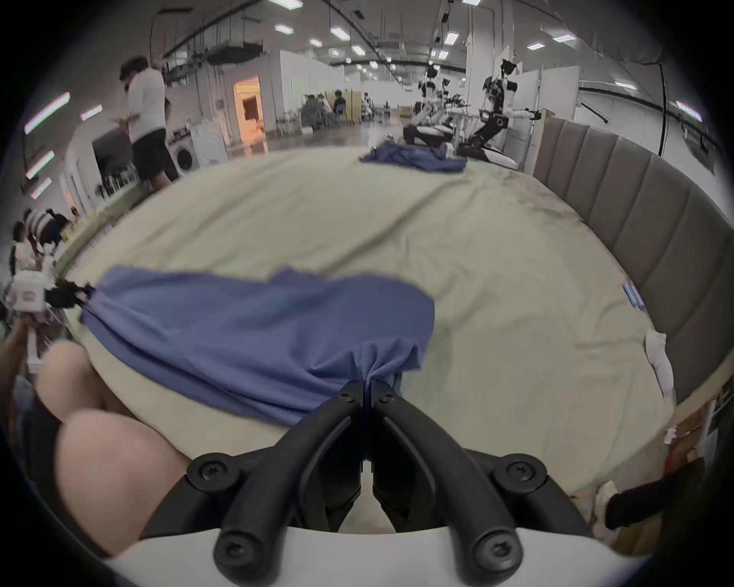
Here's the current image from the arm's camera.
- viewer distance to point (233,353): 16 centimetres.
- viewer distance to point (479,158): 184 centimetres.
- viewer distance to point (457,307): 23 centimetres.
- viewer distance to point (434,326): 22 centimetres.
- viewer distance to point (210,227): 36 centimetres.
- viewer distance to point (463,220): 37 centimetres.
